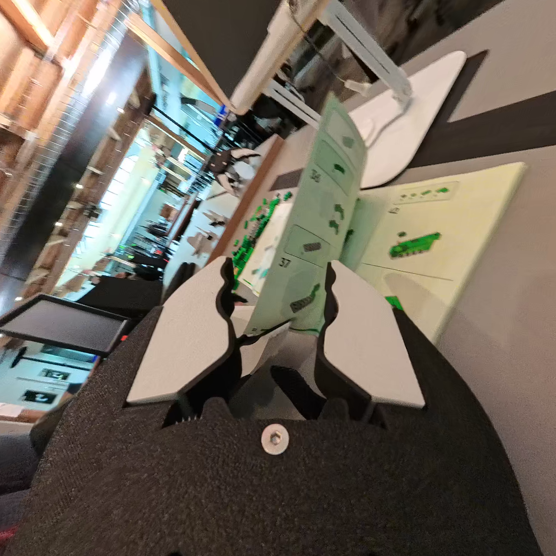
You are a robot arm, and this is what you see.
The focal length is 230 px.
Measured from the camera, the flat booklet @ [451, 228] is 7 in away.
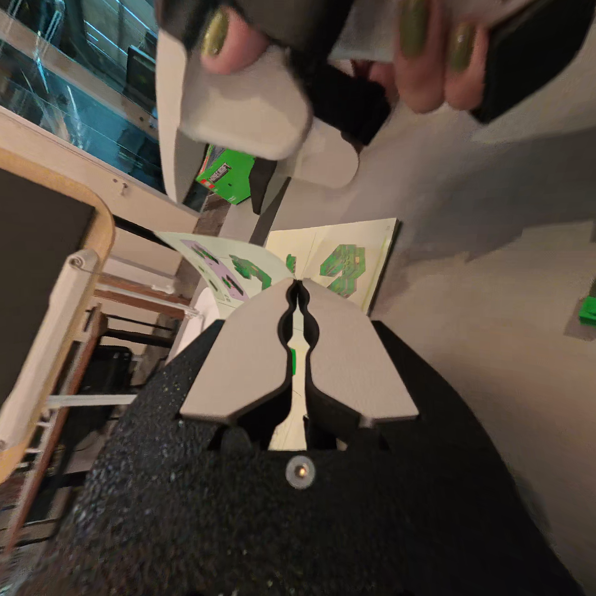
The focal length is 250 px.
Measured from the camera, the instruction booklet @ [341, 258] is 8 in away.
